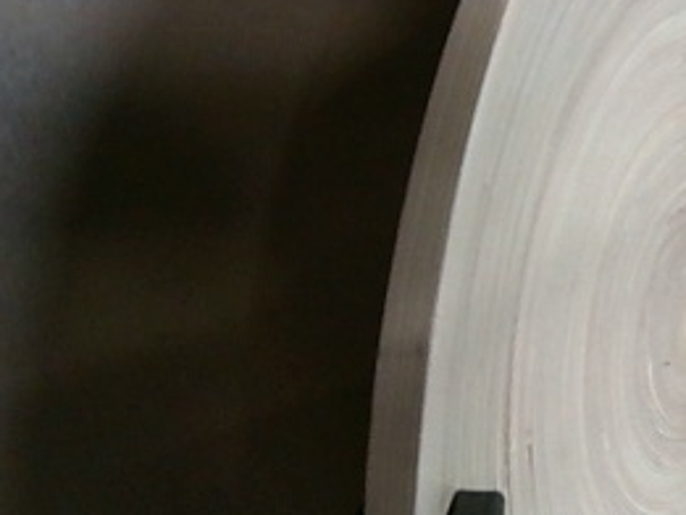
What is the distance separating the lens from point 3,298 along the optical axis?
0.15 metres

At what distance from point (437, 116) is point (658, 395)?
0.13 m

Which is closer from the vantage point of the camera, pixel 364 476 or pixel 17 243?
pixel 17 243

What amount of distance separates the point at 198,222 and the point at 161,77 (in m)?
0.03

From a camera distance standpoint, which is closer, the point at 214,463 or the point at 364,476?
the point at 214,463

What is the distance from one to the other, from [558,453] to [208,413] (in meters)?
0.07

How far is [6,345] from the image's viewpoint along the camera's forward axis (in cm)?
15.5

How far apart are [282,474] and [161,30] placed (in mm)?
81

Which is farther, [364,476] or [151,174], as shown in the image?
[364,476]

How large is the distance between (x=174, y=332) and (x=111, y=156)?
3.1cm

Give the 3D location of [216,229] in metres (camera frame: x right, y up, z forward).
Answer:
(-0.021, 0.005, 0.177)

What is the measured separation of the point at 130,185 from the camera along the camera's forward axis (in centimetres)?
16.6

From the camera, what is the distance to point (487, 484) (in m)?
0.18

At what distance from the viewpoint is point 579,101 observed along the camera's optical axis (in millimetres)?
198

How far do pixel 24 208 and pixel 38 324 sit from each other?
17 mm

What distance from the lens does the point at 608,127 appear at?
0.21m

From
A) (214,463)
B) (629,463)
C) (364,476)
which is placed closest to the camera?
(214,463)

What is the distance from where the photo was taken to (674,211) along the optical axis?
23.5 centimetres

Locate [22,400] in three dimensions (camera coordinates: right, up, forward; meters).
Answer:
(-0.046, -0.020, 0.157)

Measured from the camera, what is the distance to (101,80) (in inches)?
6.36

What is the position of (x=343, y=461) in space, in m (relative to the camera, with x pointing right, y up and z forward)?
(0.001, -0.039, 0.200)

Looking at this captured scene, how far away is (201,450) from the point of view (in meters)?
0.18

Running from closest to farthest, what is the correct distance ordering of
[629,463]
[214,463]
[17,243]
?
[17,243], [214,463], [629,463]
